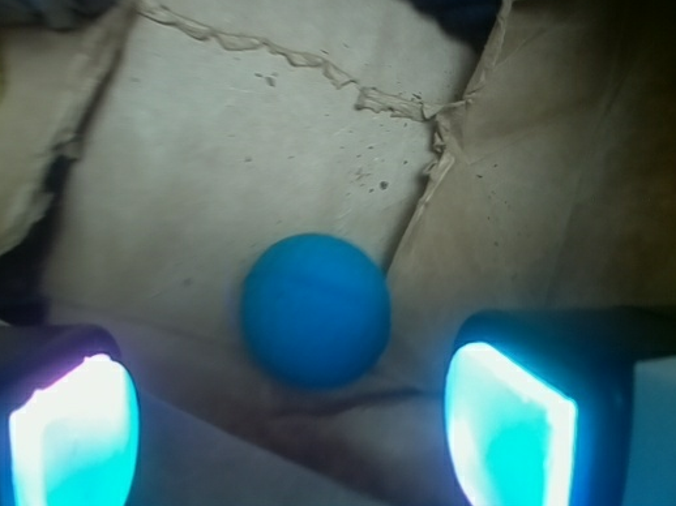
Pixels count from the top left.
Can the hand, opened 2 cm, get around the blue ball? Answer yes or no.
no
